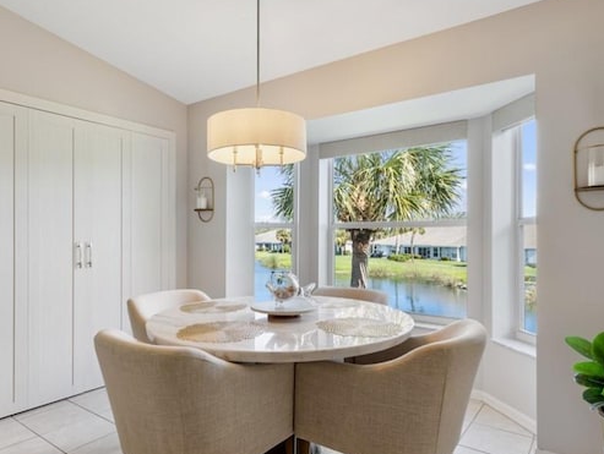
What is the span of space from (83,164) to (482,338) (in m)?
2.84

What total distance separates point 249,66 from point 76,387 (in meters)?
2.72

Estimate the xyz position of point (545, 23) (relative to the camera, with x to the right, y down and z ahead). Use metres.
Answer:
(1.24, -1.03, 2.08)

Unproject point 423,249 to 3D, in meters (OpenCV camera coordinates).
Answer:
(0.97, 0.18, 3.19)

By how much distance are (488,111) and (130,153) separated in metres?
2.71

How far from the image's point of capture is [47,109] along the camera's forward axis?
2719 mm

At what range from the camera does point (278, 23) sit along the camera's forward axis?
2.50m

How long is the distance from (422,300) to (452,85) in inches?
65.5

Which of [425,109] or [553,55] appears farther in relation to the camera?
[425,109]

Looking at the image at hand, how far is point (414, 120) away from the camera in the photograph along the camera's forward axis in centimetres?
295

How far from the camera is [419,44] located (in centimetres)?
250

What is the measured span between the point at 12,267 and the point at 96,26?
1691 millimetres

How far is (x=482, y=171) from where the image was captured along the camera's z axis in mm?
2874

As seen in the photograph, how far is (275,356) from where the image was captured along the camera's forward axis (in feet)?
4.48

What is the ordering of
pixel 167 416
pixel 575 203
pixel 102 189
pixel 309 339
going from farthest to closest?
pixel 102 189 → pixel 575 203 → pixel 309 339 → pixel 167 416

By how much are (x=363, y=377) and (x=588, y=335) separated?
128 cm

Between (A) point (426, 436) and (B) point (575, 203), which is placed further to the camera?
(B) point (575, 203)

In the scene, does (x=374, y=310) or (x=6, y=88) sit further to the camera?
(x=6, y=88)

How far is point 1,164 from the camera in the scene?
2.51m

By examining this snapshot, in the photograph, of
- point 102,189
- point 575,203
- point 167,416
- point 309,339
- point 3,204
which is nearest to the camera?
point 167,416

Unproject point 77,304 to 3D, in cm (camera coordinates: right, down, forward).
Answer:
(-166, 57, 289)

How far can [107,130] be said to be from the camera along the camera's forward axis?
10.1ft

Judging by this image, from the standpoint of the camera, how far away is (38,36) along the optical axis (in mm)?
2702
